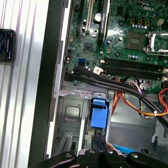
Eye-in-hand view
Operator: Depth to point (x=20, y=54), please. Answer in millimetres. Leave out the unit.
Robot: 360
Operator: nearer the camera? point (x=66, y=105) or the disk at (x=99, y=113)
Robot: disk at (x=99, y=113)
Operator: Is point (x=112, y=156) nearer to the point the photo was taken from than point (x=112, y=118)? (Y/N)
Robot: Y
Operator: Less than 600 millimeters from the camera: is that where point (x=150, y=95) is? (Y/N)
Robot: Y
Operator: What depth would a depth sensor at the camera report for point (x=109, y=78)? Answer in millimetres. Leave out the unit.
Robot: 332
